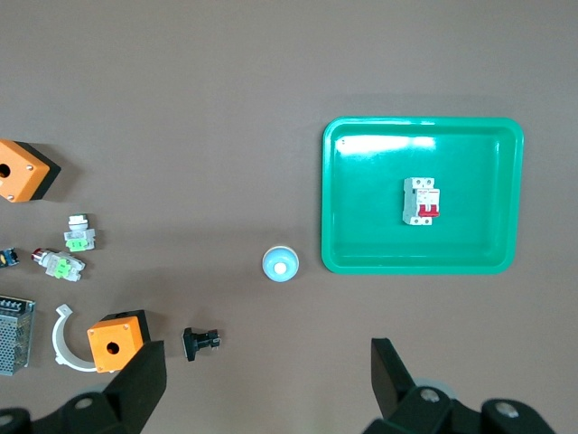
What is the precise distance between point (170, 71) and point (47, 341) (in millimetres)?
541

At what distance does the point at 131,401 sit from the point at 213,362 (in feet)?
1.90

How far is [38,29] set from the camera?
22.61 inches

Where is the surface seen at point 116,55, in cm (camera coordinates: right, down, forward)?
(-29.3, -27.2, 58.0)

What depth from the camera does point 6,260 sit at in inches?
23.48

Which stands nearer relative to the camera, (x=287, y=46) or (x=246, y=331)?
(x=287, y=46)

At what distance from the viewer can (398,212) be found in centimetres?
61.2

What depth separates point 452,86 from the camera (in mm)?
586

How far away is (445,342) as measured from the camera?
64.4cm

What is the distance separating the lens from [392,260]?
610 mm

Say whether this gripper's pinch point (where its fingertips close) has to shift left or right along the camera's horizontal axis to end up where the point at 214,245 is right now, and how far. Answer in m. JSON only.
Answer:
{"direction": "left", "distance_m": 0.125}

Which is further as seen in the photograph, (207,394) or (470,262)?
(207,394)

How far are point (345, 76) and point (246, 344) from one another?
50.7cm

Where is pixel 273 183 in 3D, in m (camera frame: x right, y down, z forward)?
(-0.031, -0.061, 0.608)

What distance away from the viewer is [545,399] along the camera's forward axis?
658 millimetres

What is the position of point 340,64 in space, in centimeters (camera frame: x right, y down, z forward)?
(8.3, -25.7, 58.2)

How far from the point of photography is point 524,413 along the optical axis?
3.64 inches

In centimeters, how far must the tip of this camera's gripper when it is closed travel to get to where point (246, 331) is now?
50.6

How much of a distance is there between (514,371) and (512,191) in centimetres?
34.4

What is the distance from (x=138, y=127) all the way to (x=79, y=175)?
135mm

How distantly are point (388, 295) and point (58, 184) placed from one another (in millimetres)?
618

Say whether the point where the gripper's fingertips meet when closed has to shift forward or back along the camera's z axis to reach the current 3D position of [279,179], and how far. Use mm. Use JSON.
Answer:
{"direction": "forward", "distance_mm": 443}

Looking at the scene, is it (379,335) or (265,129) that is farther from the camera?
(379,335)

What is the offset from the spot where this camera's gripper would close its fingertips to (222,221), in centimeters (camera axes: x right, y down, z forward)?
(-11.0, -5.5, 45.2)

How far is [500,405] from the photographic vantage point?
0.10 metres
